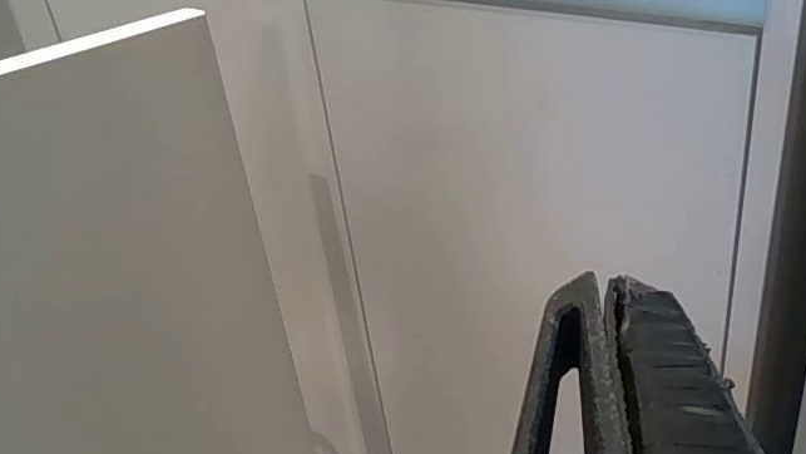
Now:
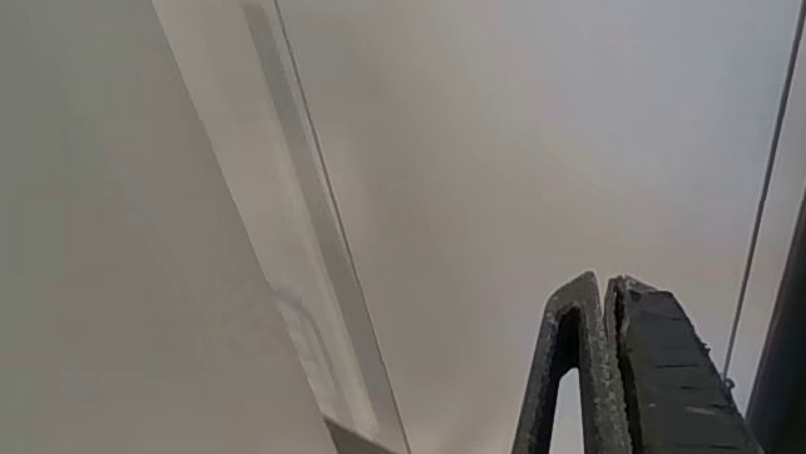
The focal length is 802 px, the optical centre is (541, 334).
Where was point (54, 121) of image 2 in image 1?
[158, 254]
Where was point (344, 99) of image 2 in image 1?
[386, 250]
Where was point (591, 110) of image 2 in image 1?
[587, 249]
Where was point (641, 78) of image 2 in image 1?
[625, 220]
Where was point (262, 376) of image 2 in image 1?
out of view
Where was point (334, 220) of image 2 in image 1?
[368, 358]
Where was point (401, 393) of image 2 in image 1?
out of view
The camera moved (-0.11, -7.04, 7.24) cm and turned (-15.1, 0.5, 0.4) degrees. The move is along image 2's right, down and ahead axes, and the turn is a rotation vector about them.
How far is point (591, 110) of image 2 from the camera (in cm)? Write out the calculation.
Same point in image 1: (587, 249)
Lens distortion: small
Without the rotation = (587, 249) rotated by (15.1, -0.5, -0.4) degrees = (581, 24)
Parallax in y = 24 − 110 = -86 px
Pixels from centre = 24 − 334 = -310 px
Depth = (focal length × move down − pixels from centre × move ahead) / parallax = (802 × (-7.04) − (-310) × 7.24) / (-86) = (-5646.08 − (-2244.4)) / (-86) = -3401.68 / (-86) = 39.6 cm
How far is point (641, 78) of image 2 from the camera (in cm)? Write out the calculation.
Same point in image 1: (625, 220)
Lens distortion: small
Without the rotation = (625, 220) rotated by (15.1, -0.5, -0.4) degrees = (622, -10)
Parallax in y = -10 − 78 = -88 px
Pixels from centre = -10 − 334 = -344 px
Depth = (focal length × move down − pixels from centre × move ahead) / parallax = (802 × (-7.04) − (-344) × 7.24) / (-88) = (-5646.08 − (-2490.56)) / (-88) = -3155.52 / (-88) = 35.9 cm
